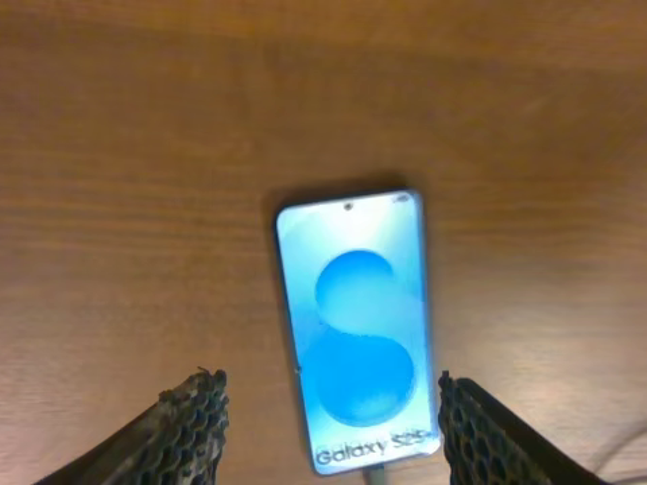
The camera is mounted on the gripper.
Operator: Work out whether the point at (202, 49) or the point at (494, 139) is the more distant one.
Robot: The point at (494, 139)
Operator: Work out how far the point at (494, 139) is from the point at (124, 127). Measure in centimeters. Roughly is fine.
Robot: 18 centimeters
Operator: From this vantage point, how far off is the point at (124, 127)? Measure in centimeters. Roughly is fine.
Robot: 19 centimeters
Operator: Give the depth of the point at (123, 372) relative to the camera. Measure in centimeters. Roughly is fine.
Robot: 22 centimeters
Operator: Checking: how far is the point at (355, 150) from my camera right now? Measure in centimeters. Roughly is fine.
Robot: 21 centimeters
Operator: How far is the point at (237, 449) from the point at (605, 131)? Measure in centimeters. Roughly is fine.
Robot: 26 centimeters
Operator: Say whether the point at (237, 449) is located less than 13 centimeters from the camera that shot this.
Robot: Nope
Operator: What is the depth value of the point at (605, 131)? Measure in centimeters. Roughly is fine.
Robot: 23 centimeters
